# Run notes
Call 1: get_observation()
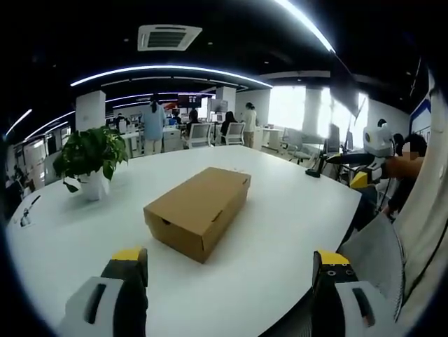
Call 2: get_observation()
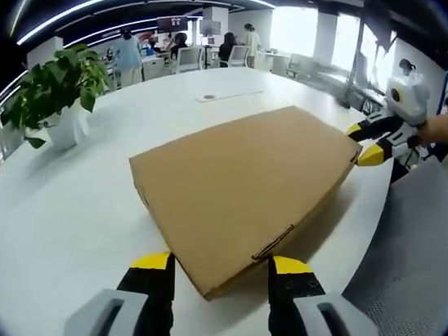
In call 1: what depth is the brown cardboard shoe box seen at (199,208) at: 11.7 in
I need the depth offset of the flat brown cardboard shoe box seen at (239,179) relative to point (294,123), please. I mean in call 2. -3.2 in
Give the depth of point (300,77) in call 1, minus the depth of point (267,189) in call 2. 130.3 in
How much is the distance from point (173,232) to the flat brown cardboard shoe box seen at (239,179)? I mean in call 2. 2.6 in
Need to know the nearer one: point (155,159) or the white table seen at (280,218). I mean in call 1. the white table seen at (280,218)
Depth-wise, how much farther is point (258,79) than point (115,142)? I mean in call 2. 19.3 in
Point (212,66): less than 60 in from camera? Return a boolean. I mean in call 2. false
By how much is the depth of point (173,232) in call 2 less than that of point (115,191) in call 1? 15.4 in
